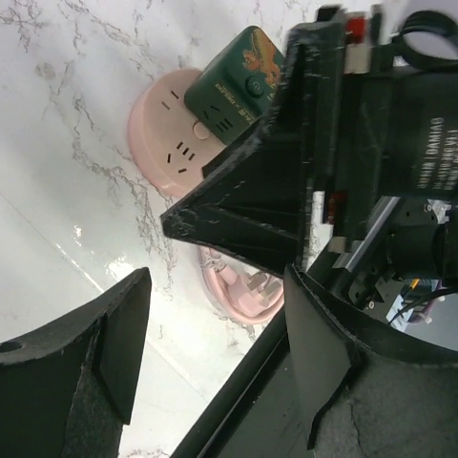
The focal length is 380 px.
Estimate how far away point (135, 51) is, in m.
0.304
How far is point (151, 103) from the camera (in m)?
0.277
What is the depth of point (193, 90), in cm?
27.6
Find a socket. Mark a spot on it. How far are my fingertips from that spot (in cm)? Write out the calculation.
Where the fingertips would meet: at (216, 277), depth ≈ 14.9 cm
Socket: at (173, 143), depth ≈ 28.4 cm
Ahead = object depth − fingertip depth = 28.4 − 14.9 = 13.5 cm
Right of the fingertips ≈ -3.4 cm
Down from the fingertips ≈ -8.4 cm
Total distance = √(ahead² + right² + down²) = √(13.5² + (-3.4)² + (-8.4)²) = 16.3 cm
